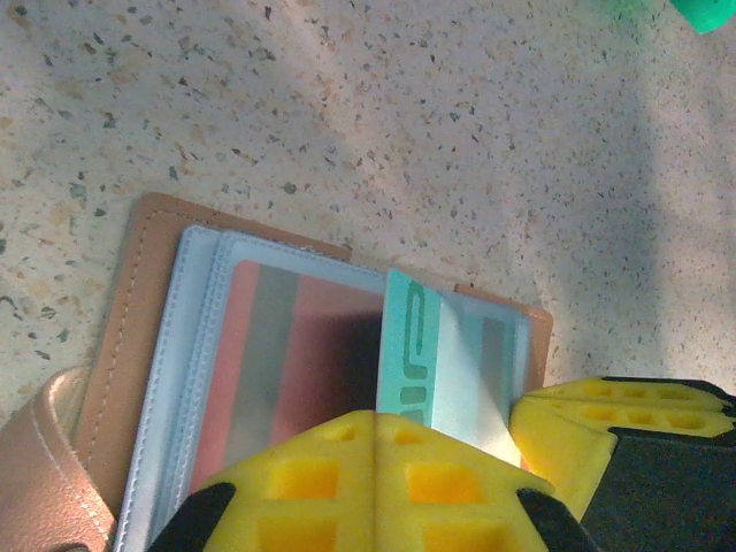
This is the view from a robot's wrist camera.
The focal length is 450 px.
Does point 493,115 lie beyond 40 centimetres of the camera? no
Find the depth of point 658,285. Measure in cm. Roughly 24.4 centimetres from the viewpoint.
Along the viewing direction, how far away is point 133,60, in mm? 105 millimetres or so.
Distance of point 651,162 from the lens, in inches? It's about 9.5 inches away.
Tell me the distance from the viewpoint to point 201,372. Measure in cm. Somewhere near 10.2 centimetres.
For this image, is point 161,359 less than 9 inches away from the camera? yes
